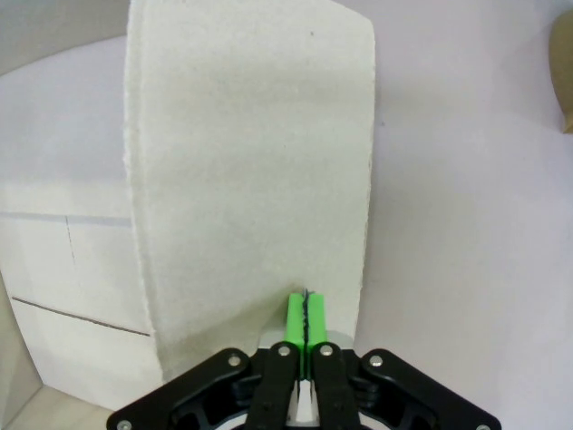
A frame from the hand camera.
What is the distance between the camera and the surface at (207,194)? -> Around 11.5 centimetres.
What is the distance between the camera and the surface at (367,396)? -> Around 9.2 centimetres.
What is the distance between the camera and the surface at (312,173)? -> Around 14.3 centimetres.
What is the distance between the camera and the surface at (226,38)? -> Around 10.6 centimetres.
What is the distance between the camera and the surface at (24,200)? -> Around 22.0 centimetres.
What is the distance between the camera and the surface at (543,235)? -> Around 18.1 centimetres.
